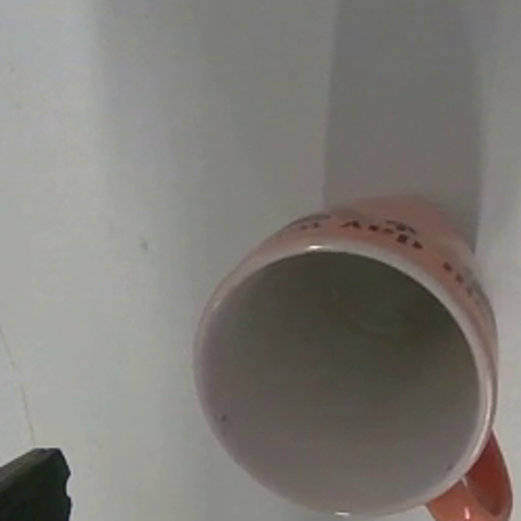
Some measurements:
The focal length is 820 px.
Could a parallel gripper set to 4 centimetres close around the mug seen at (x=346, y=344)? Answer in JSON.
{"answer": false}

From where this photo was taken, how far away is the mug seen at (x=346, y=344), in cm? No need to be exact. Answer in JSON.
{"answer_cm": 24}

